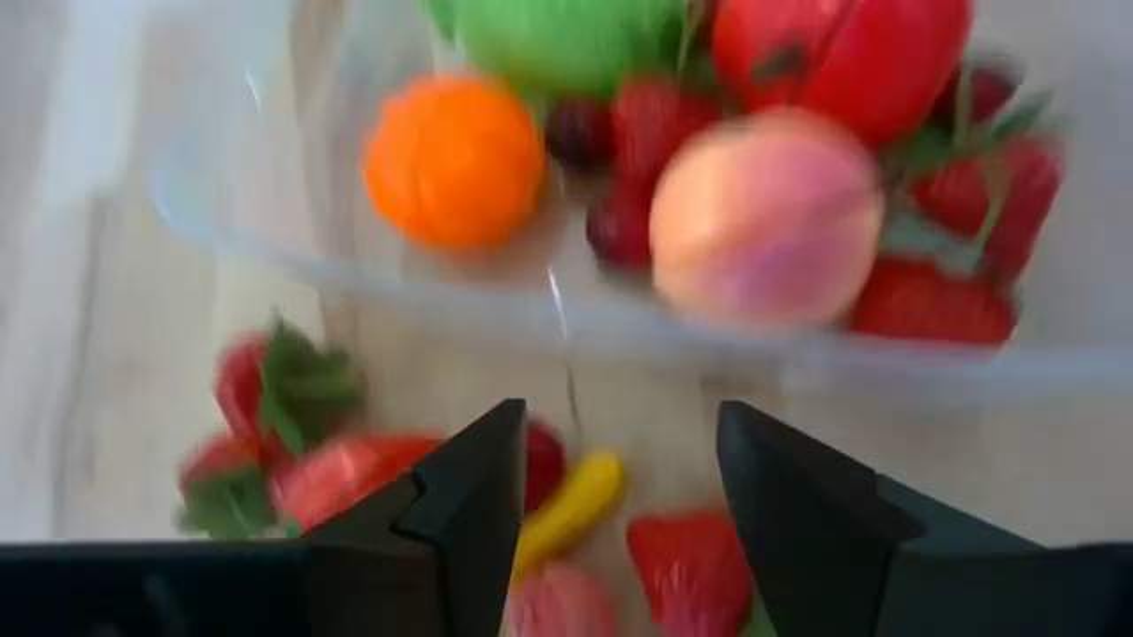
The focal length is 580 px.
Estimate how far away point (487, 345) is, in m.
0.173
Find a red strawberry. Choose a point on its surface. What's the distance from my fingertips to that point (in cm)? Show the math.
Where the fingertips would meet: pixel (624, 424), depth ≈ 11.0 cm
Red strawberry: pixel (917, 303), depth ≈ 13.3 cm
Forward = object depth − fingertip depth = 13.3 − 11.0 = 2.3 cm
Right of the fingertips ≈ 7.1 cm
Down from the fingertips ≈ -2.4 cm
Straight-line distance = √(forward² + right² + down²) = √(2.3² + 7.1² + (-2.4)²) = 7.8 cm
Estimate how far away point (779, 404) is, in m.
0.151
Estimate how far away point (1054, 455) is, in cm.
13.5
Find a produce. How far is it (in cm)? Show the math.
Location: (454, 158)
Edges: (363, 162), (544, 162)
Span in the image = 544 − 363 = 181 px
Physical span ≈ 5.0 cm
Distance from the camera = focal length × physical span / span in the image = 580 × 5.0 / 181 = 16.0 cm
